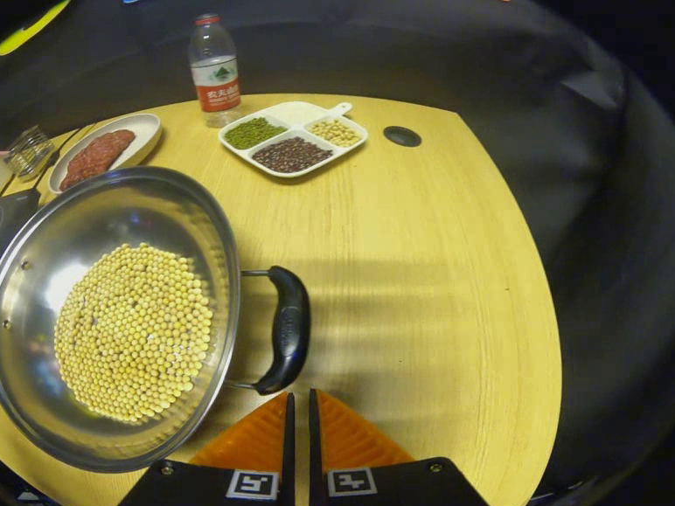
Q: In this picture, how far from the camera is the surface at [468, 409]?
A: 18.0 cm.
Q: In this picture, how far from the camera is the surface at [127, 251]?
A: 21.2 cm.
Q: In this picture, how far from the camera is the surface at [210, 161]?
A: 31.4 cm.
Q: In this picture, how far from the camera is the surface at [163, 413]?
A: 13.9 cm.
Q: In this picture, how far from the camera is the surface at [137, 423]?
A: 13.1 cm.
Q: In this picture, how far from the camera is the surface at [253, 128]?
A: 33.7 cm.
